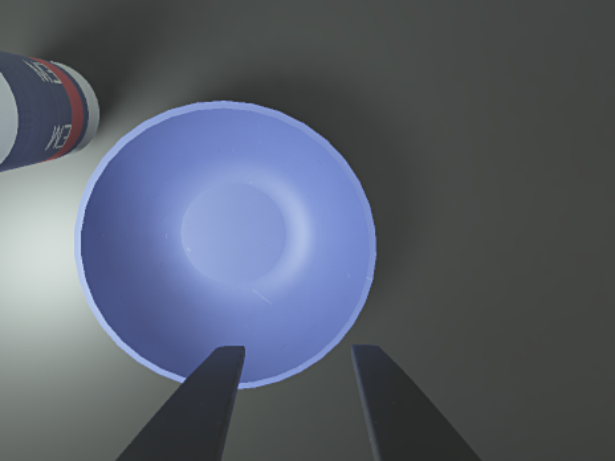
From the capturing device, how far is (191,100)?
0.247 m

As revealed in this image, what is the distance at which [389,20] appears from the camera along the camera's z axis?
0.800ft

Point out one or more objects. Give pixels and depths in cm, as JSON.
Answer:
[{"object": "bottle", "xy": [19, 111], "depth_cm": 16.7}, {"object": "bowl", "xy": [224, 241], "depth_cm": 26.2}]

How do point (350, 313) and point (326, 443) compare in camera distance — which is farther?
point (326, 443)

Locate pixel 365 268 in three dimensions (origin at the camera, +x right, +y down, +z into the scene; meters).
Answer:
(0.027, 0.018, 0.233)

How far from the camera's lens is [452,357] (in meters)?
0.292

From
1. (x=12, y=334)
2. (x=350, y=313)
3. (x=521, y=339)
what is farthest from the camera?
(x=521, y=339)

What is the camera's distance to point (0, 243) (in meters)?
0.258

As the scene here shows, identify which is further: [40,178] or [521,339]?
[521,339]

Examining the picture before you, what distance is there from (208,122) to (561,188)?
19.1 cm

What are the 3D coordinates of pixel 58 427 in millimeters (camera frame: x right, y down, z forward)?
(-145, 115, 286)

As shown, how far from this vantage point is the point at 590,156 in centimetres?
26.8

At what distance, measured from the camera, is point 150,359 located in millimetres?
236

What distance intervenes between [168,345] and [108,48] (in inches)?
5.89

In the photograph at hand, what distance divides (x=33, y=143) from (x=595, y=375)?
324 millimetres

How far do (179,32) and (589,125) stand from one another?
0.217 meters

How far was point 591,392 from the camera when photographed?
0.304 meters

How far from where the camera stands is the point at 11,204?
9.97 inches
